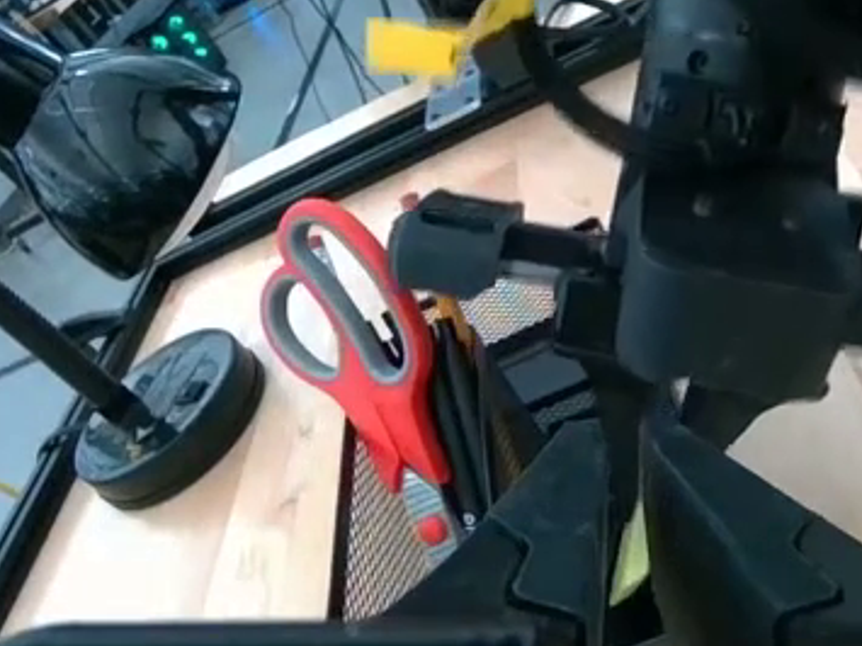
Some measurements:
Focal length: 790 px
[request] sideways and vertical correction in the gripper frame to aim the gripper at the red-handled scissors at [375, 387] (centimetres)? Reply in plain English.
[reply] The gripper should go 6.2 centimetres left and 5.2 centimetres down.
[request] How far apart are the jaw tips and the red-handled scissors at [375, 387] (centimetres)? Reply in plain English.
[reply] About 15.0 centimetres straight-line.
